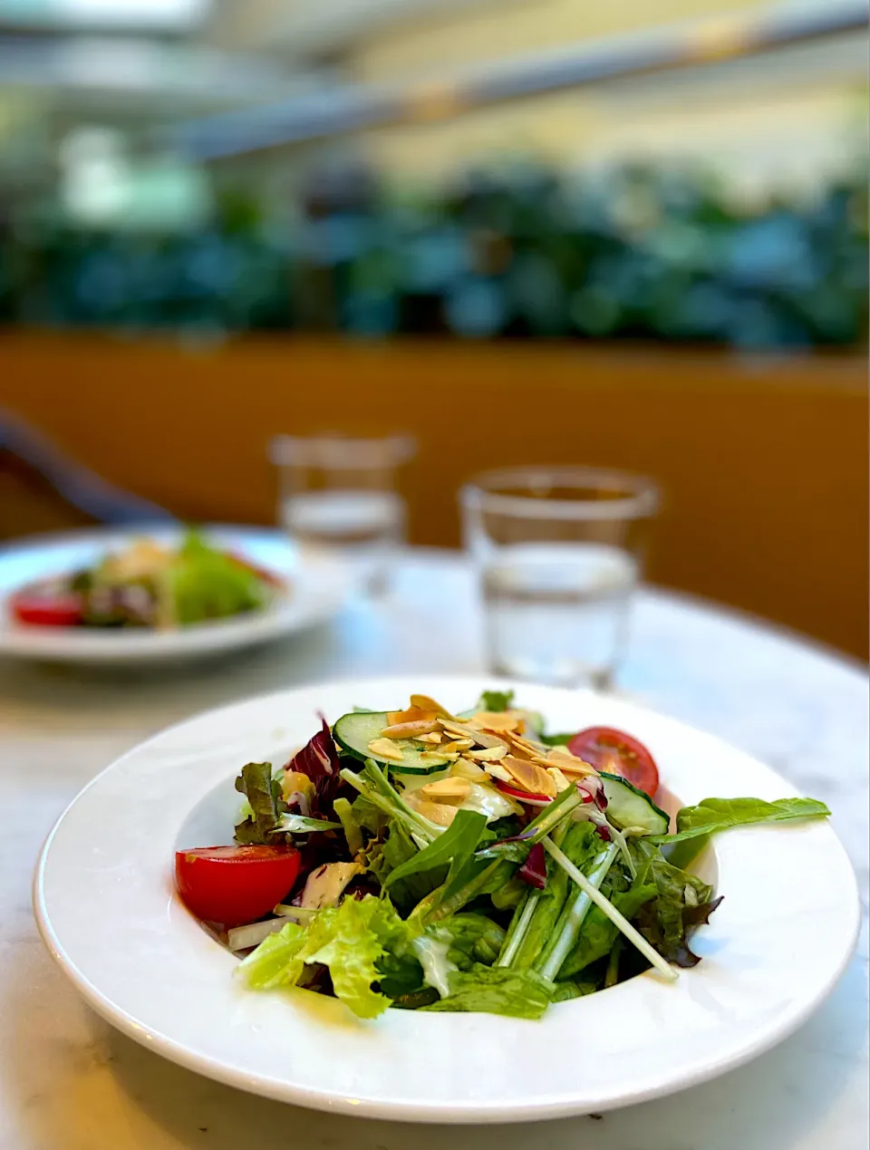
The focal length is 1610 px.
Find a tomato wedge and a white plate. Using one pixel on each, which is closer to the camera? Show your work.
Tomato wedge: pixel (235, 881), depth ≈ 52.1 cm
White plate: pixel (431, 1050), depth ≈ 45.3 cm
Compare the depths: 45.3 < 52.1
Closer: white plate
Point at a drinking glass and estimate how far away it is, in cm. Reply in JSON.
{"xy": [556, 568], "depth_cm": 81.2}
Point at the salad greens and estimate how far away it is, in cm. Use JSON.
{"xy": [474, 866], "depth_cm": 51.2}
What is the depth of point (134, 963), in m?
0.484
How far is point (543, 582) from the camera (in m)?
0.810
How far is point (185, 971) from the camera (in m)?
0.484
